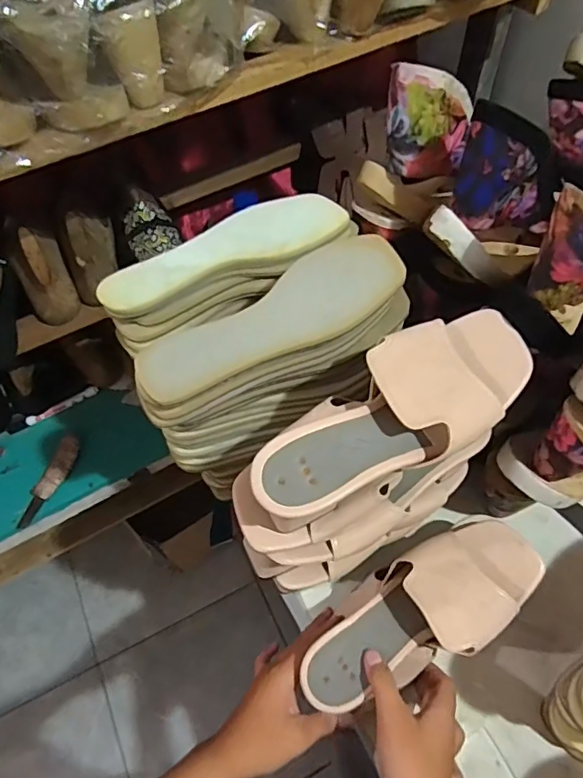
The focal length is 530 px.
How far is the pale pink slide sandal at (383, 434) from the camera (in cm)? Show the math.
Edges: (249, 482), (528, 348)
Physical span parallel to the image plane ≈ 22.7 cm
Span in the image = √((528 − 249)² + (482 − 348)²) = 310 px
Distance from the camera = focal length × physical span / span in the image = 530 × 22.7 / 310 = 38.8 cm
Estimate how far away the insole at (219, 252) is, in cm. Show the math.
Edges: (98, 297), (341, 206)
Physical span parallel to the image plane ≈ 24.6 cm
Span in the image = √((341 − 98)² + (297 − 206)²) = 259 px
Distance from the camera = focal length × physical span / span in the image = 530 × 24.6 / 259 = 50.3 cm
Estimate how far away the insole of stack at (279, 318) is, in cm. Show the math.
Edges: (140, 394), (397, 255)
Physical span parallel to the image plane ≈ 23.9 cm
Span in the image = √((397 − 140)² + (394 − 255)²) = 292 px
Distance from the camera = focal length × physical span / span in the image = 530 × 23.9 / 292 = 43.4 cm
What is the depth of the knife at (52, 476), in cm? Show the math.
Edges: (75, 435), (22, 529)
Physical span parallel to the image plane ≈ 15.8 cm
Span in the image = √((75 − 22)² + (529 − 435)²) = 108 px
Distance from the camera = focal length × physical span / span in the image = 530 × 15.8 / 108 = 77.5 cm
